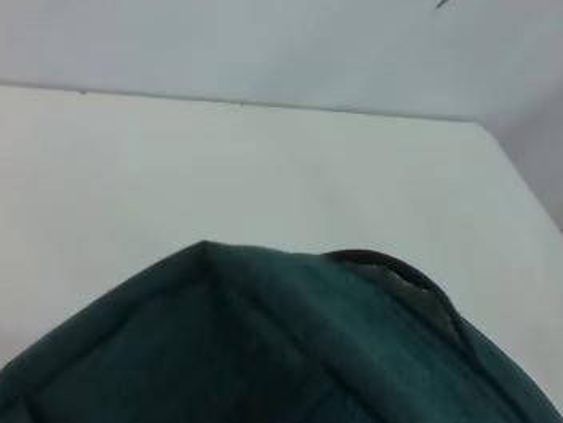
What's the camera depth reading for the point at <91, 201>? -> roughly 452mm
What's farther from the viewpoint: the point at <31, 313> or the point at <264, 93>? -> the point at <264, 93>
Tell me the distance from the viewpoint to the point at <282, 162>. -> roughly 597mm
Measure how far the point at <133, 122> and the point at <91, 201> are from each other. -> roughly 74mm
